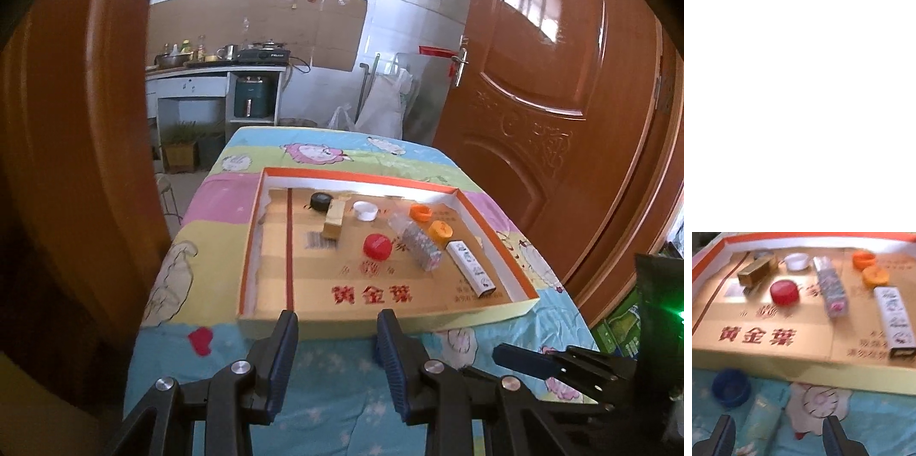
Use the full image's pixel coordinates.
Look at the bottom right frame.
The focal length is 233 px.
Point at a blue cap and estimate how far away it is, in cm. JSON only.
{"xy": [731, 387], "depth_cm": 18.1}
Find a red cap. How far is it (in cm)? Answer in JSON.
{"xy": [784, 292], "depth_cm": 22.7}
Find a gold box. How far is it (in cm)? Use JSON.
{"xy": [758, 271], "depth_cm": 25.5}
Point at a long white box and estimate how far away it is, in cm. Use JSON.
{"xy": [896, 321], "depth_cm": 17.9}
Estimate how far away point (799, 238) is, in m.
0.301
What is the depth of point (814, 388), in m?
0.172
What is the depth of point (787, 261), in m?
0.269
